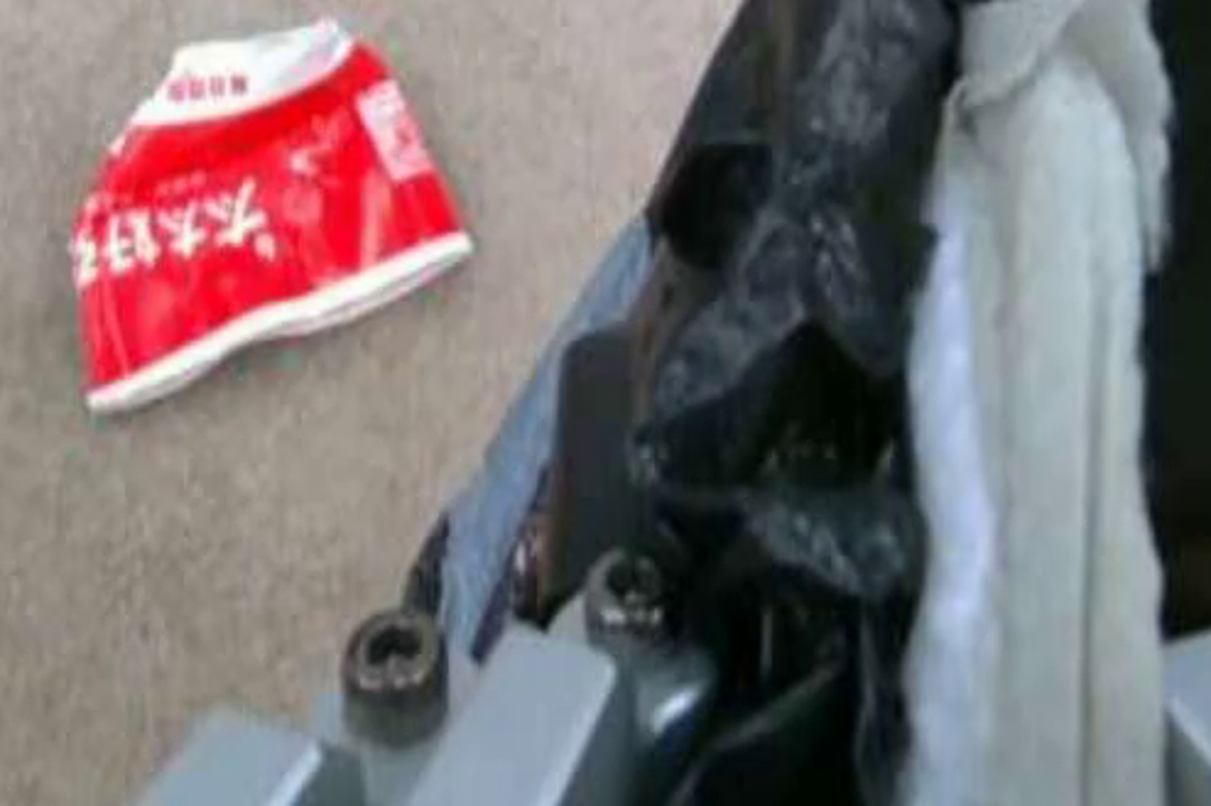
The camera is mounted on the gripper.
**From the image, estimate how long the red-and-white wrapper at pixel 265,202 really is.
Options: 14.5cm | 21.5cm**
14.5cm

